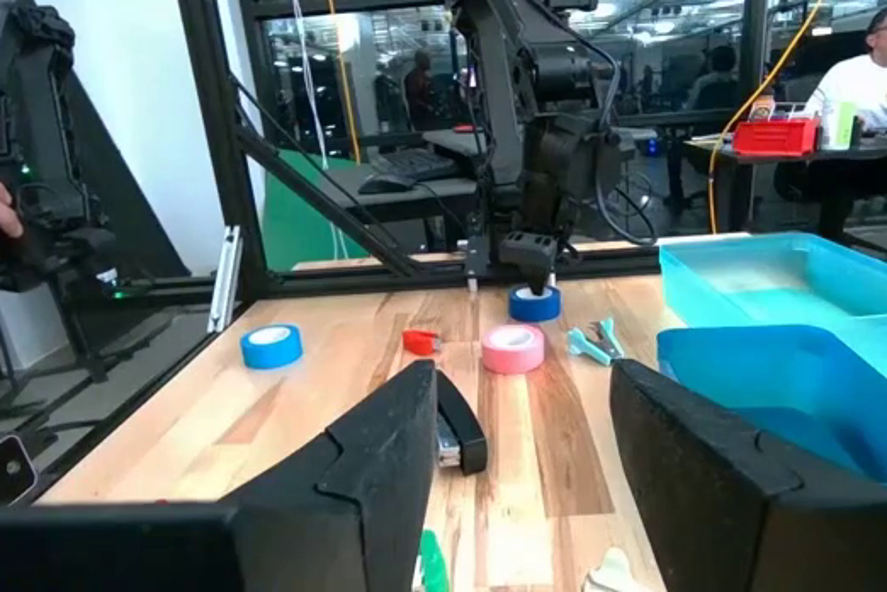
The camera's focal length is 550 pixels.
1. How close are the fingertips to the pink roll at (x=515, y=339), distance-wise? (in centimeters)
Approx. 43.7 cm
